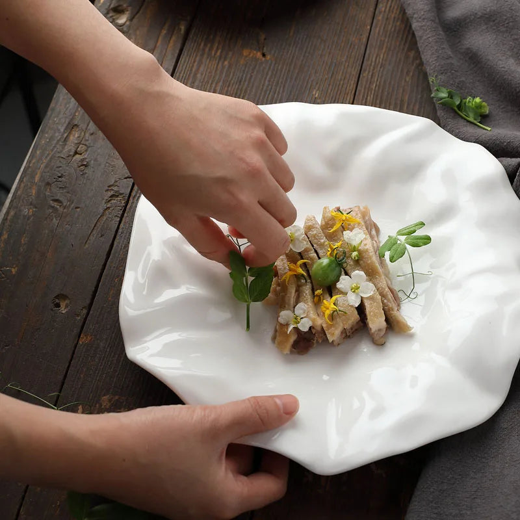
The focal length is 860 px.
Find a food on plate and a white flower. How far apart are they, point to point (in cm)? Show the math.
Food on plate: pixel (333, 283), depth ≈ 59.9 cm
White flower: pixel (355, 287), depth ≈ 58.4 cm
Offset across the image ≈ 1.4 cm
Depth offset = 59.9 - 58.4 = 1.5 cm
Total distance = √(offset across the image² + depth offset²) = √(1.4² + 1.5²) = 2.1 cm
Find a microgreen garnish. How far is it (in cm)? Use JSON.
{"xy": [244, 281], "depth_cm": 58.5}
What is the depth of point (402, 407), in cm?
55.5
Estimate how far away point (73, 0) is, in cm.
55.2
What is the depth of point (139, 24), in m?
0.748
